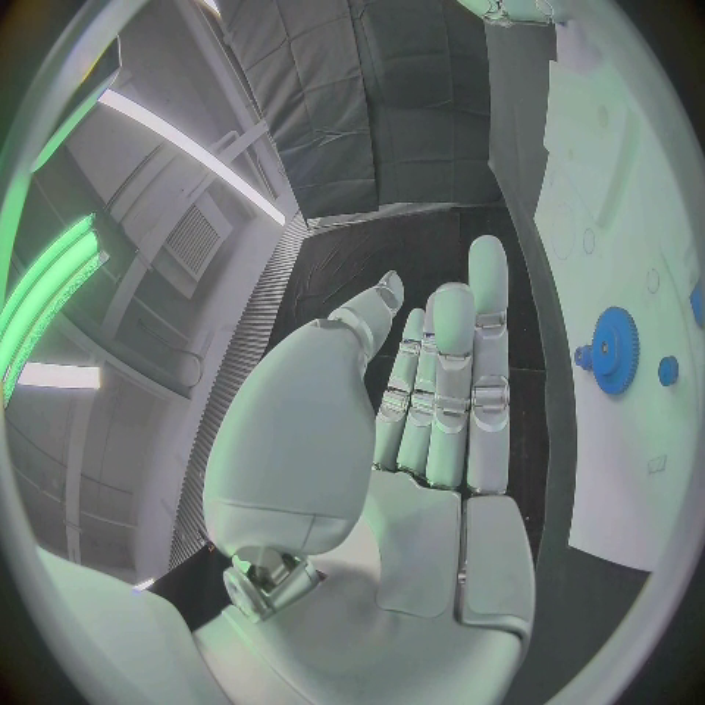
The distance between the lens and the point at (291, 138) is 898 millimeters.
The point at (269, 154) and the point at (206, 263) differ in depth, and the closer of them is the point at (206, 263).
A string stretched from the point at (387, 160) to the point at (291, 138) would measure 583 millimeters.
